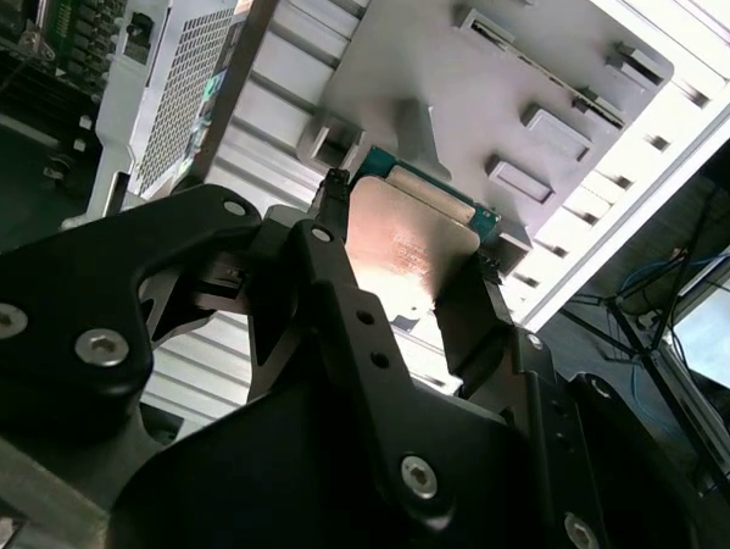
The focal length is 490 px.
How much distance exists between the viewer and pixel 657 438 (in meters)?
1.779

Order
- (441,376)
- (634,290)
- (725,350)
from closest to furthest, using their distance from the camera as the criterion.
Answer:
(441,376)
(634,290)
(725,350)

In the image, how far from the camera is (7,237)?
282 mm

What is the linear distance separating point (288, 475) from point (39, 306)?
0.040m

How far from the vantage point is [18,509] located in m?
0.060

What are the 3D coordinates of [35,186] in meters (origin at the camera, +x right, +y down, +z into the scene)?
(-0.232, -0.062, 0.339)

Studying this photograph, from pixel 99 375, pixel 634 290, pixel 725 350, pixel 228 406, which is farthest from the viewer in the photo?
pixel 725 350

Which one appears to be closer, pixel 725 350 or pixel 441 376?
pixel 441 376

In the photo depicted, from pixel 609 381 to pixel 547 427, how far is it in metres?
1.796

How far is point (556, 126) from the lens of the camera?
1.195 ft

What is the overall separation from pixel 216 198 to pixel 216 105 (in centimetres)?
29.9

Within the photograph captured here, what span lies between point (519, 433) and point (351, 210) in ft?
0.255

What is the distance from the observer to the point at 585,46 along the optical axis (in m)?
0.343

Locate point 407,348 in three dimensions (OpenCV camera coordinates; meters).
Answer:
(0.046, 0.079, 0.519)

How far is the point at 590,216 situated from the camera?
427 millimetres

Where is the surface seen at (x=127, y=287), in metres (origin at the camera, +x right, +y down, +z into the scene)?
(-0.036, 0.002, 0.074)

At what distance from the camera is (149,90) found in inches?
8.64

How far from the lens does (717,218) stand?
50.47 inches

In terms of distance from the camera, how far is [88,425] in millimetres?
61

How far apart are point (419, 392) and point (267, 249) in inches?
1.76

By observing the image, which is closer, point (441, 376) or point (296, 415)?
point (296, 415)

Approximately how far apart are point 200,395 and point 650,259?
1316 mm

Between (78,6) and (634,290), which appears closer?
(78,6)
